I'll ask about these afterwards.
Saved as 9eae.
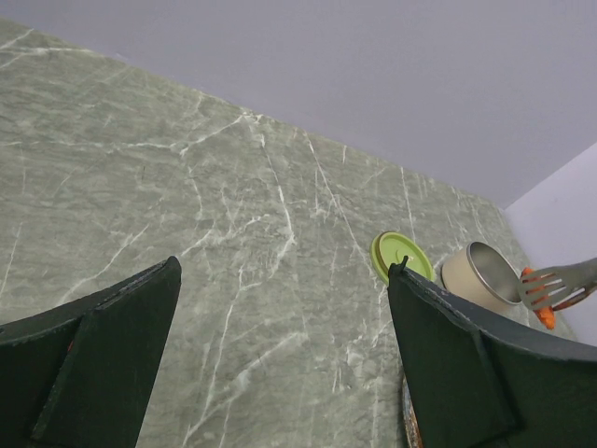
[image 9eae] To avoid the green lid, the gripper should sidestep left.
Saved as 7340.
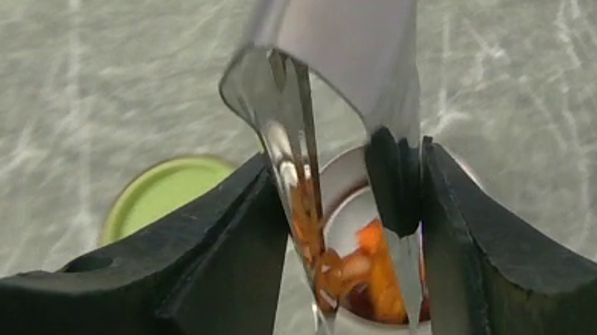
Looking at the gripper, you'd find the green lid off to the left in this shot.
